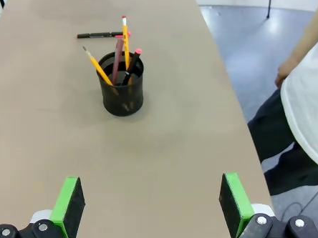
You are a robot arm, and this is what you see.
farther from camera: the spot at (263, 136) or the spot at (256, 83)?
spot at (256, 83)
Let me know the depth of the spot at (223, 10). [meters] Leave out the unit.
2.25
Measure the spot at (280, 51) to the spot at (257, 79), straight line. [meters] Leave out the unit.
0.46
